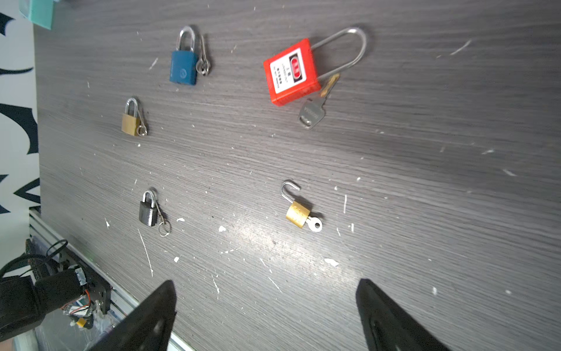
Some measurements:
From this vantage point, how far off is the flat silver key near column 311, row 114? approximately 19.1cm
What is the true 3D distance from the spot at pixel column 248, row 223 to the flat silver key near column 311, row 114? approximately 13.5cm
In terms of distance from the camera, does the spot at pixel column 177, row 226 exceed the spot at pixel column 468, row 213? yes
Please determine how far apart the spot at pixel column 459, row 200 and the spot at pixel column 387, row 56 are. approximately 12.0cm
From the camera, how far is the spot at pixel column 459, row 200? approximately 15.0cm
